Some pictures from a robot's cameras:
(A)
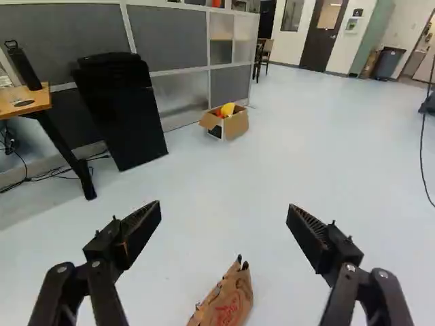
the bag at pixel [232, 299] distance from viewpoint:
58.7 cm.
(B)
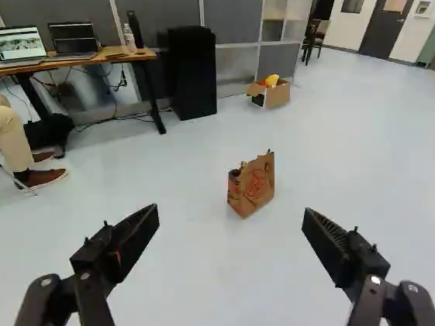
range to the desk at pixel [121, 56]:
135.3 cm.
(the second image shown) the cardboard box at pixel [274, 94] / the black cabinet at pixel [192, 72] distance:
104.4 cm.
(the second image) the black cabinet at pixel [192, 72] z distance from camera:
187.8 cm.
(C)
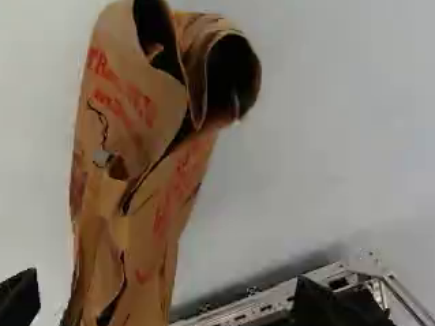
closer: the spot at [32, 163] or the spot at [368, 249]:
The spot at [32, 163].
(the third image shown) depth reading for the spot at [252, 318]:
56.9 cm.
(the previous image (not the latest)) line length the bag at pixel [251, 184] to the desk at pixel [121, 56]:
126.1 cm.
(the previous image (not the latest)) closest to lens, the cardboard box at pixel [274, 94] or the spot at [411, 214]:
The spot at [411, 214].
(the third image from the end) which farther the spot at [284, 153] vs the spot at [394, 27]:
The spot at [394, 27].
